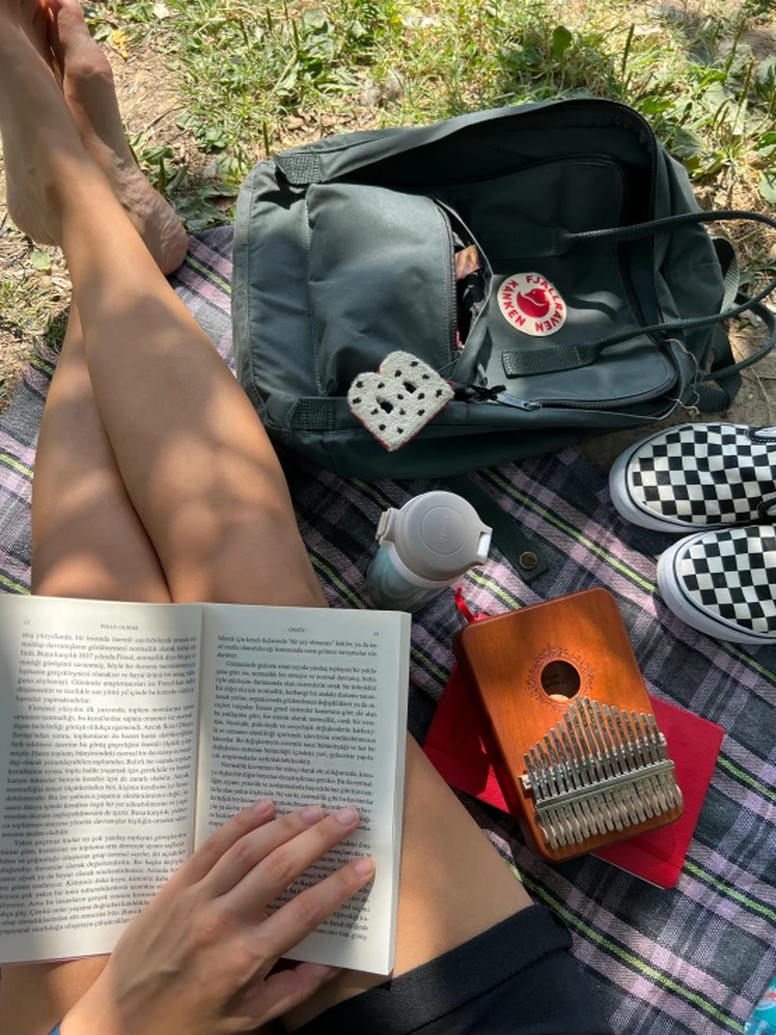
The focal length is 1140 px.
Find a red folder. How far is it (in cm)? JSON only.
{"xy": [632, 853], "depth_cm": 79.3}
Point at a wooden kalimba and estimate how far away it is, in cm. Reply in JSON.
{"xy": [570, 724], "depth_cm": 75.9}
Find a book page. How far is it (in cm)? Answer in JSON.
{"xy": [311, 747], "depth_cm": 69.4}
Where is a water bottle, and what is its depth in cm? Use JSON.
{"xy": [425, 549], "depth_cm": 69.6}
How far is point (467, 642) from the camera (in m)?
0.774
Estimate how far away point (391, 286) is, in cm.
81.4
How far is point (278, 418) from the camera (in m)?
0.825
